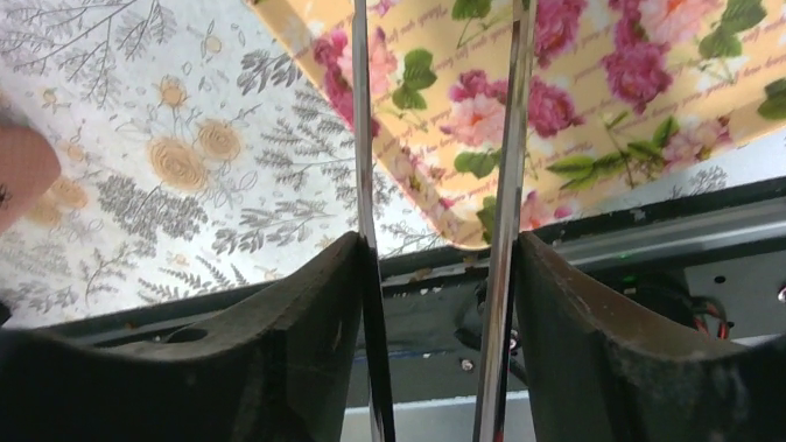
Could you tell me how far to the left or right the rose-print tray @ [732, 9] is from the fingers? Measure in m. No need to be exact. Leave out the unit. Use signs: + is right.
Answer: 0.13
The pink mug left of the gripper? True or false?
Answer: True
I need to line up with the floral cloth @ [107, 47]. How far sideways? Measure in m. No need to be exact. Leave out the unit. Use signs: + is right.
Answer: -0.19
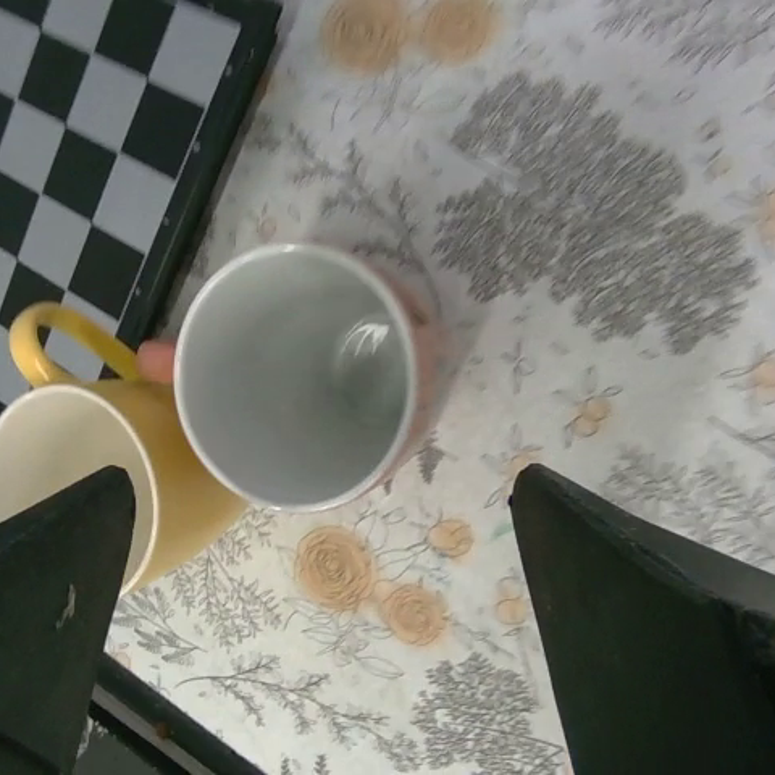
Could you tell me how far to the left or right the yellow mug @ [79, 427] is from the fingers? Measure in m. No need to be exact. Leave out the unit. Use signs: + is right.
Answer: -0.09
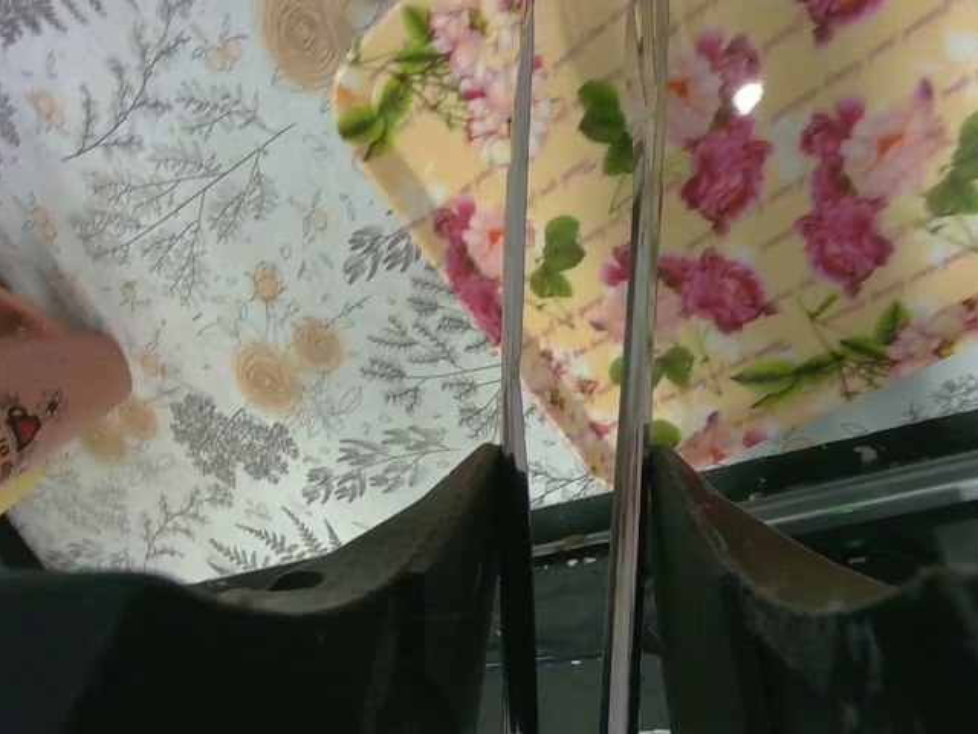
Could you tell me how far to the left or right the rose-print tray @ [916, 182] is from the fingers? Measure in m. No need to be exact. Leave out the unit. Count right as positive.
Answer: 0.12
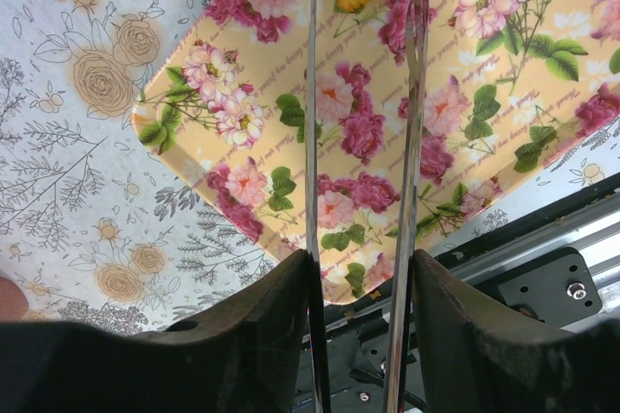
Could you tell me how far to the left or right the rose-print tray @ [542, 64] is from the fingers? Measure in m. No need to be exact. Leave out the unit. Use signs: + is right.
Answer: 0.11
